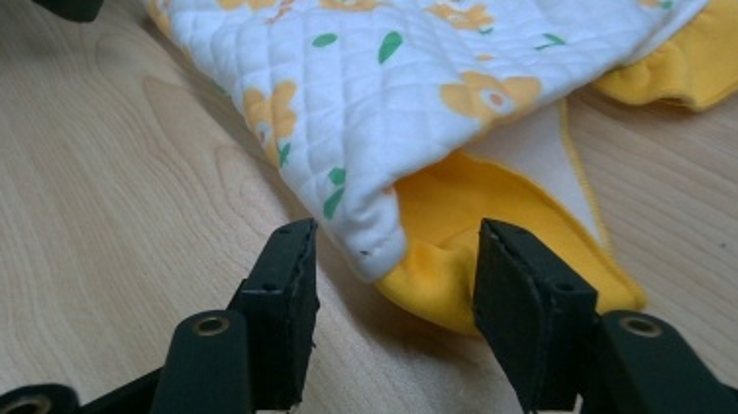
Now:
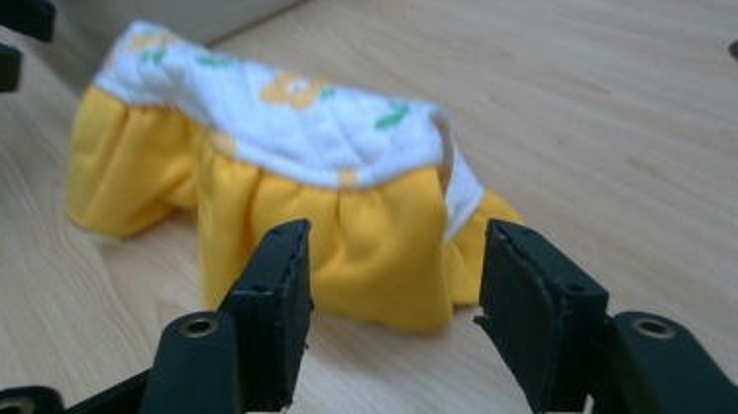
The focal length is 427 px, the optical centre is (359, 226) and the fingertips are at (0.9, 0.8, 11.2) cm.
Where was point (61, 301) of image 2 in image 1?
[96, 134]
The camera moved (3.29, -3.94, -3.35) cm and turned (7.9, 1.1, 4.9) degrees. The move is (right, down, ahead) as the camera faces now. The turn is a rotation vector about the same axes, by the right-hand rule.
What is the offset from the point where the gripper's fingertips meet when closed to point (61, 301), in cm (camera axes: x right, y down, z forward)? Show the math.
Same point in image 1: (96, 134)
Lens distortion: small
With the camera's turn undone = (96, 134) rotated by (-7.9, -1.1, -4.9) degrees = (85, 216)
Shift in y = 216 - 301 = -85 px
Pixels from centre = 216 - 226 = -10 px
Depth = (focal length * move down - pixels from centre * move ahead) / shift = (427 * (-3.94) - (-10) * (-3.35)) / (-85) = (-1682.38 - 33.5) / (-85) = -1715.88 / (-85) = 20.2 cm
Right of the camera = (x - centre x) * depth / focal length = (61 - 359) * 20.2 / 427 = -14.1 cm
Down from the camera = (y - centre y) * depth / focal length = (301 - 226) * 20.2 / 427 = 3.5 cm
Offset = (right, down, depth) - fingertips = (-14.1, 3.5, 20.2) - (0.9, 0.8, 11.2) = (-15.0, 2.7, 9.0) cm
Between the fingers? no
